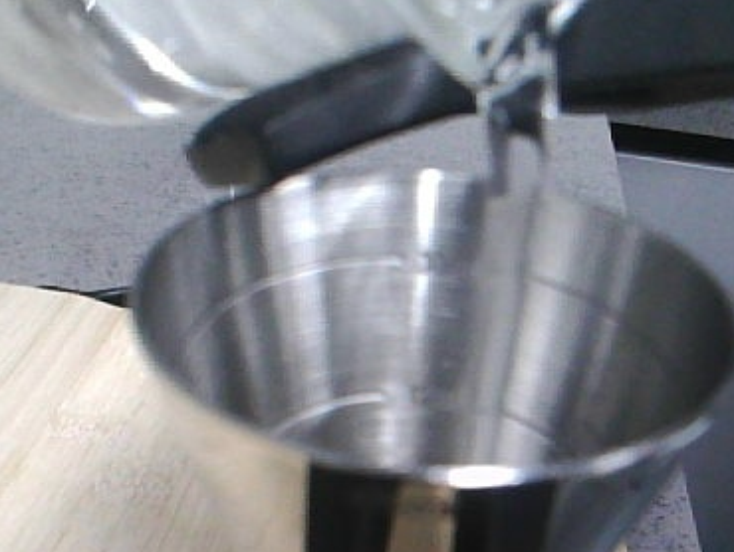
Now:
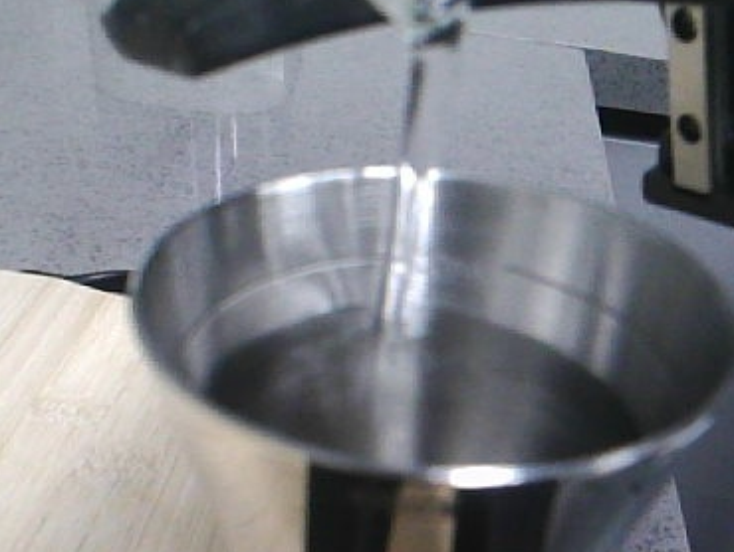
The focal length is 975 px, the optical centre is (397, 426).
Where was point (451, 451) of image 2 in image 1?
moved
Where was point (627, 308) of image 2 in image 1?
moved
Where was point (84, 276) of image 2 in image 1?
[101, 292]
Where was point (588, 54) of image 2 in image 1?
hidden
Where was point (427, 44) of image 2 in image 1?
moved
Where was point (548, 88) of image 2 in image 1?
hidden
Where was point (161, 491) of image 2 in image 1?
[178, 507]
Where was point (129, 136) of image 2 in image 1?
[146, 152]
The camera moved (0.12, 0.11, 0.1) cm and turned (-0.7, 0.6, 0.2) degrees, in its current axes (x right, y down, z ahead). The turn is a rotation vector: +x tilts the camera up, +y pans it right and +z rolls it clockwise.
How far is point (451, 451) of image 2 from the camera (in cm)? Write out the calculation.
Same point in image 1: it moved, so can't triangulate
Depth by eye ≈ 11.0 cm
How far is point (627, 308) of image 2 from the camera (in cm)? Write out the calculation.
Same point in image 1: it moved, so can't triangulate
Depth by eye ≈ 10.5 cm
